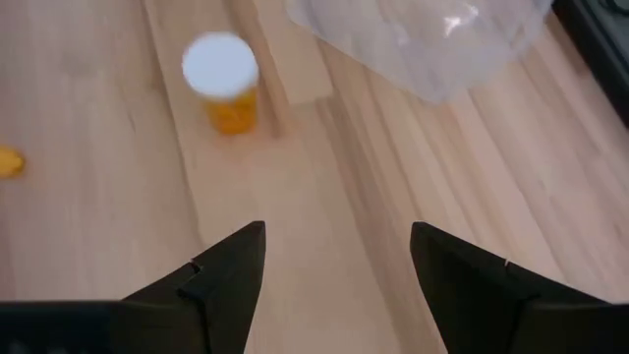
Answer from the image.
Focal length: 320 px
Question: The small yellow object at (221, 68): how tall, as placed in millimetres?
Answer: 66 millimetres

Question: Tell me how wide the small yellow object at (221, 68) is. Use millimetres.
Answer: 40 millimetres

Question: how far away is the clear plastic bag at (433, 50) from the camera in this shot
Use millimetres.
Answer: 297 millimetres

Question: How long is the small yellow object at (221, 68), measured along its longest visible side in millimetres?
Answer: 75 millimetres

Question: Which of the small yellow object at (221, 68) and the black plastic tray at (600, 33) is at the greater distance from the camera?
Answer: the black plastic tray

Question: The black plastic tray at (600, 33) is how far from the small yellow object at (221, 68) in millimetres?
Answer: 349 millimetres

